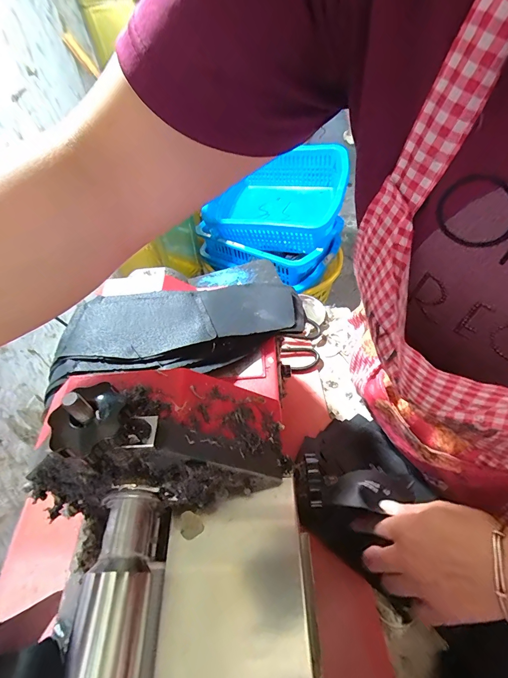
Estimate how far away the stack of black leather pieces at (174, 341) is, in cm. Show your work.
Endpoints: (53, 355), (302, 307)
True span ≈ 27.2 cm
Apparent span = √((302 − 53)² + (355 − 307)²) = 254 px
Focal length ≈ 340 px
Distance = focal length × true span ÷ apparent span = 340 × 27.2 ÷ 254 = 36.4 cm
